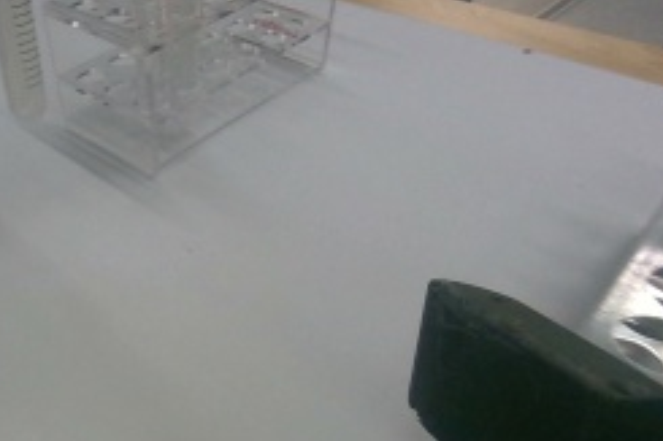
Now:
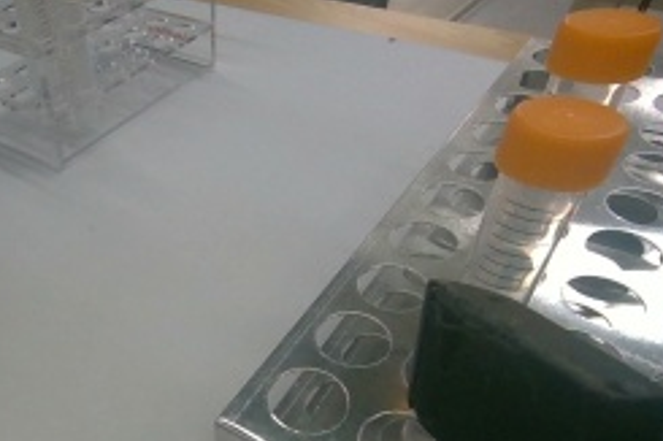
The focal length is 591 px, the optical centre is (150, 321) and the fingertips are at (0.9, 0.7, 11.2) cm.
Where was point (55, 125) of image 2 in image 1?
[153, 127]
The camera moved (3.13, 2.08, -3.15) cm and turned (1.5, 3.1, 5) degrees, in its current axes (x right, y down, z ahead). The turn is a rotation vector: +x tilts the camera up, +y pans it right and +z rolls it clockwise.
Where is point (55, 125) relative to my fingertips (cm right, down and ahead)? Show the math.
Match in image 1: (153, 127)
Lens distortion: small
Without the rotation = (153, 127) rotated by (-1.5, -3.1, -5) degrees = (105, 145)
Shift in x = 105 - 55 = 50 px
Pixels from centre = 105 - 150 = -45 px
Depth = (focal length × move right - pixels from centre × move ahead) / shift = (591 × 3.13 - (-45) × (-3.15)) / 50 = (1849.83 - 141.75) / 50 = 1708.08 / 50 = 34.2 cm
Right of the camera = (x - centre x) × depth / focal length = (55 - 150) × 34.2 / 591 = -5.5 cm
Down from the camera = (y - centre y) × depth / focal length = (125 - 321) × 34.2 / 591 = -11.3 cm
From the fingertips = (right, down, depth) - fingertips = (-5.5, -11.3, 34.2) - (0.9, 0.7, 11.2) = (-6.4, -12.0, 23.0) cm
Between the fingers? no
